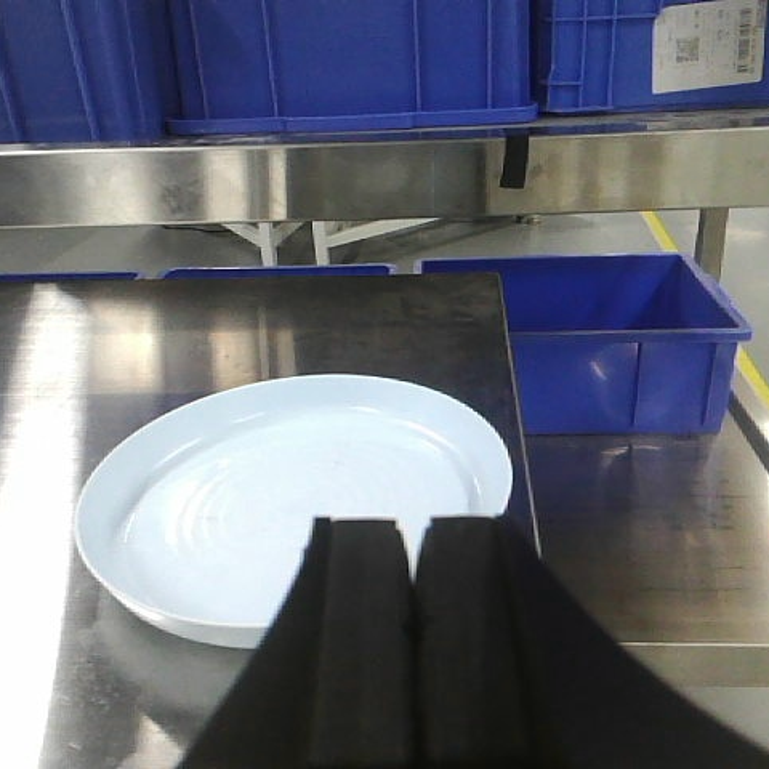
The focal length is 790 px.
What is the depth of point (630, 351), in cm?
105.9
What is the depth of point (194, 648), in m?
0.29
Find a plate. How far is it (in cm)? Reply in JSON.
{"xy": [196, 511], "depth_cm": 35.8}
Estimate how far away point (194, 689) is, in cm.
27.2
